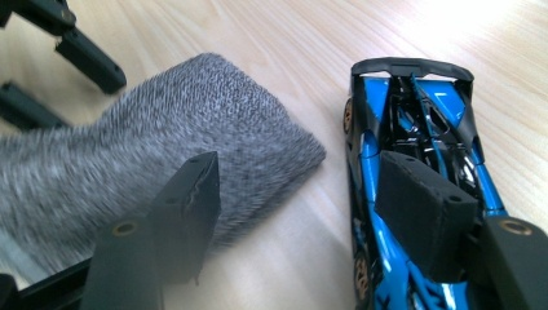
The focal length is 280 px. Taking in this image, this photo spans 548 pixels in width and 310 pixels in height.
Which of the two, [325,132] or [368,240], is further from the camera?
[325,132]

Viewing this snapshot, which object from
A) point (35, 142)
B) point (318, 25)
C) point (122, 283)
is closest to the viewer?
point (122, 283)

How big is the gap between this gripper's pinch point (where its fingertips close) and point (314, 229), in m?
0.046

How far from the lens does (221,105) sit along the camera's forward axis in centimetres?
17.1

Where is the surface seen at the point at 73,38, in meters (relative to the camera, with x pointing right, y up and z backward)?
(-0.117, 0.068, -0.162)

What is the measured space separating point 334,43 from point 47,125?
0.200 meters

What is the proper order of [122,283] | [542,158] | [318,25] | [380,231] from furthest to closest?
[318,25] → [542,158] → [380,231] → [122,283]

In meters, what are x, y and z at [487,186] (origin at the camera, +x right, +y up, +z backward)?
(0.100, -0.015, -0.129)

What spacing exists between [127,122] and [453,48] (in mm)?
245

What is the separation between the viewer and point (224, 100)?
173mm

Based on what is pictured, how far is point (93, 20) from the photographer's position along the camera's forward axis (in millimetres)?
244

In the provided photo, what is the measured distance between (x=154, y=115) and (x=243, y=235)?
8.7 centimetres

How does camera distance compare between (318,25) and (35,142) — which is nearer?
(35,142)

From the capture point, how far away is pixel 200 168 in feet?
0.275

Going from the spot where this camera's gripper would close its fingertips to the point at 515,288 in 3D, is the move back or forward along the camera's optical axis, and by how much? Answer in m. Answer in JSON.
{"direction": "back", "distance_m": 0.064}

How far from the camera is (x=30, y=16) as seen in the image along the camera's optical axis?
155mm

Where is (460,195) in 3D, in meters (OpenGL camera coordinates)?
(0.046, -0.010, -0.068)

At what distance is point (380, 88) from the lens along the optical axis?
15.9 centimetres

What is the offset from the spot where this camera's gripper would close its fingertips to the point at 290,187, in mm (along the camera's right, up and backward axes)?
(0, -12, -43)

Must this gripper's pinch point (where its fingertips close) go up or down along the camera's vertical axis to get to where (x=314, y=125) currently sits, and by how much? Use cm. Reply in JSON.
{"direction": "up", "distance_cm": 2.5}

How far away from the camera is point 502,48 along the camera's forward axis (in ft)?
0.732

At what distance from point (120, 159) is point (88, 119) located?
0.195ft

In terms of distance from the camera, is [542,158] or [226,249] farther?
[542,158]

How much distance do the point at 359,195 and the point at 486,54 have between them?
18.1cm

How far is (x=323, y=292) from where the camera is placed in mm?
128

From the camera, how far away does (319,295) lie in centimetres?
12.8
